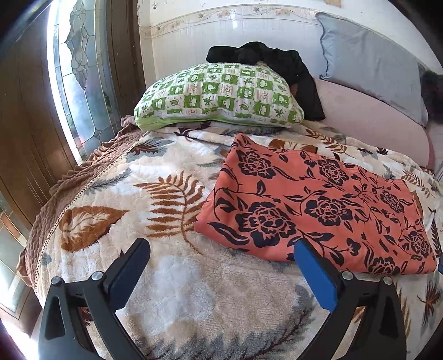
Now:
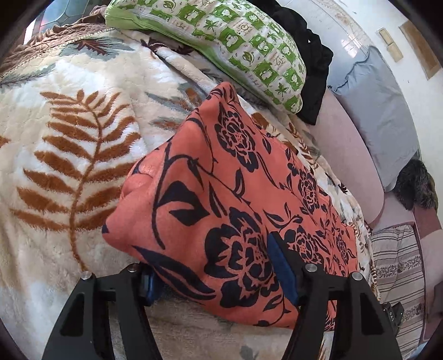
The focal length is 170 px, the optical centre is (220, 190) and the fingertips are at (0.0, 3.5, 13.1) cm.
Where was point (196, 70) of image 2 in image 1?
[219, 136]
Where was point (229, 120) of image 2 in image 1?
[248, 156]
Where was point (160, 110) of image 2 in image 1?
[210, 170]
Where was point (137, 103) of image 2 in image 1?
[196, 172]
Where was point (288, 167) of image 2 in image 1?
[305, 163]
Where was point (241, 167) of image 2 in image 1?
[262, 178]
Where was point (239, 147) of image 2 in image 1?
[259, 169]
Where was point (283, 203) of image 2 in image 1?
[303, 187]
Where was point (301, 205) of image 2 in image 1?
[324, 183]
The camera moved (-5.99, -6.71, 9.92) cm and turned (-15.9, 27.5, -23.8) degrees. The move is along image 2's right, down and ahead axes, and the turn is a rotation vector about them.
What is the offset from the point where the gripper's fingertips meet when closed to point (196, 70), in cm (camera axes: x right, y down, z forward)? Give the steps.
Match in image 1: (219, 136)
Lens distortion: too large to triangulate
Depth ≈ 22.1 cm
Right of the camera ≈ -4.0 cm
Down from the camera ≈ -19.3 cm
Offset = (right, down, depth) - fingertips = (-4.0, -19.3, 22.1) - (0.0, 3.5, 13.1) = (-4.0, -22.8, 9.0) cm
Between the fingers? no
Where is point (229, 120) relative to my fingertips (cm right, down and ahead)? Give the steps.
Match in image 1: (248, 156)
Lens distortion: small
Corrected for the turn = (248, 156) rotated by (15.9, -27.5, 23.8) degrees = (189, 100)
Parallax in x = 189 - 229 = -40 px
Pixels from centre = 189 - 220 = -31 px
Depth = (focal length * move right - pixels from centre * move ahead) / parallax = (170 * (-5.99) - (-31) * 9.92) / (-40) = (-1018.3 - (-307.52)) / (-40) = -710.78 / (-40) = 17.8 cm
Right of the camera ≈ 1.0 cm
Down from the camera ≈ -7.8 cm
Offset = (right, down, depth) - fingertips = (1.0, -7.8, 17.8) - (0.0, 3.5, 13.1) = (1.0, -11.3, 4.7) cm
Between the fingers? no
